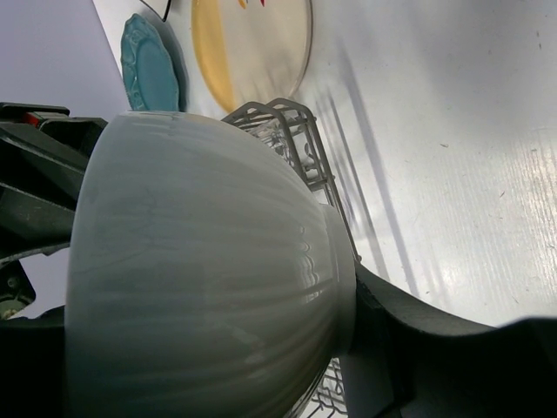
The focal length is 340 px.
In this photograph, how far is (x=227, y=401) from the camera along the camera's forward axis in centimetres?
6.6

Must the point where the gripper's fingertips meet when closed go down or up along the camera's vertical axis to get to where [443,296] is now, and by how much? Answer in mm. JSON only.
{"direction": "down", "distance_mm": 66}

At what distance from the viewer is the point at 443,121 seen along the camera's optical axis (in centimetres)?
27.8

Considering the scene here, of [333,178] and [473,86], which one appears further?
[333,178]

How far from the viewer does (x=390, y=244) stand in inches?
13.98

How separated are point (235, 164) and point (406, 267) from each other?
0.313m

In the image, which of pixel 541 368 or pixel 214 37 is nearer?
pixel 541 368

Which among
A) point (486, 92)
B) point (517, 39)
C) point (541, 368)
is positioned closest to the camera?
point (541, 368)

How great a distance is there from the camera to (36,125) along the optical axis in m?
0.168

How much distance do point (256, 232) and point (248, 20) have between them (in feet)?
1.257

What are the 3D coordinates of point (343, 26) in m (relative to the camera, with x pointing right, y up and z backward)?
(0.061, 0.171, -0.313)

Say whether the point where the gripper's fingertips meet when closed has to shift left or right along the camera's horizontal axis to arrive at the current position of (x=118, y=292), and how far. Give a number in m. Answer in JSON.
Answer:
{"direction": "left", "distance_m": 0.022}

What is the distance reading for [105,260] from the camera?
0.061 meters

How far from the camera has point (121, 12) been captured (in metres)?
0.613

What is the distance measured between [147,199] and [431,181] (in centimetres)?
28.6

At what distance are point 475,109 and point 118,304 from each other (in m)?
0.284

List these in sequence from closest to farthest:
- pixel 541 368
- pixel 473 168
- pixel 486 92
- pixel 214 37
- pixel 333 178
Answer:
pixel 541 368 → pixel 486 92 → pixel 473 168 → pixel 333 178 → pixel 214 37

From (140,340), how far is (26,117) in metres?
0.172

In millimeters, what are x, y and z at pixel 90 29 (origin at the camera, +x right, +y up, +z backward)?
(-380, 370, -684)

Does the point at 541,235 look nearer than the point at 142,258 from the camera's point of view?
No

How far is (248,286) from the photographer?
0.070 m

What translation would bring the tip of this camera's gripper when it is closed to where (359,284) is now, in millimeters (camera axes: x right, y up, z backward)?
(28, -2, 57)

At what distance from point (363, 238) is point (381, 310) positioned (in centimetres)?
30.8

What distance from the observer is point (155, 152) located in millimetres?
75

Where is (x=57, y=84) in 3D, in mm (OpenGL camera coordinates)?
(-415, 240, -635)

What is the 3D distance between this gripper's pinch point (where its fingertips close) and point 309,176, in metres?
0.263

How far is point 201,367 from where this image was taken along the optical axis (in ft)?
0.207
